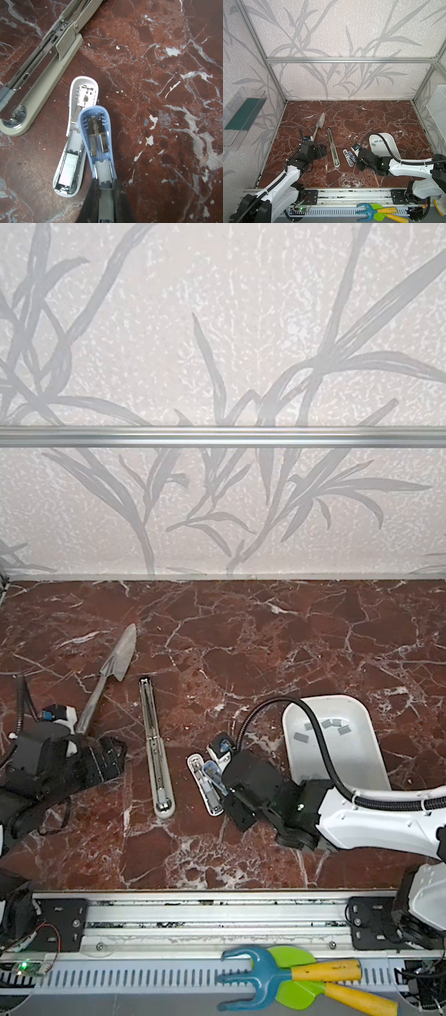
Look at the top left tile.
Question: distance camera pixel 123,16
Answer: Around 7.9 inches.

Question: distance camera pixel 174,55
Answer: Around 7.2 inches.

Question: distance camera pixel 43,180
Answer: Around 5.1 inches.

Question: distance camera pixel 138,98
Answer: Around 6.4 inches.

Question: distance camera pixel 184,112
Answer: Around 6.3 inches.

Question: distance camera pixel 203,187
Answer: Around 5.4 inches.

